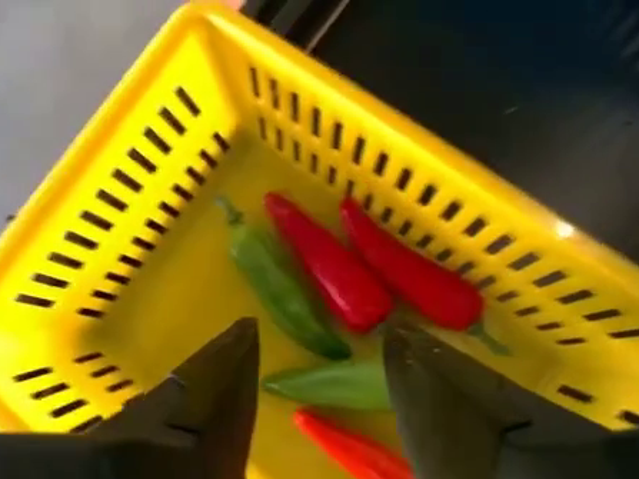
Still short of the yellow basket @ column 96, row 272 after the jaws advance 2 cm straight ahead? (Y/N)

Y

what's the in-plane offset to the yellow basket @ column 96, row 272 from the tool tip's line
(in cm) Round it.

The move is 7 cm left and 0 cm up.

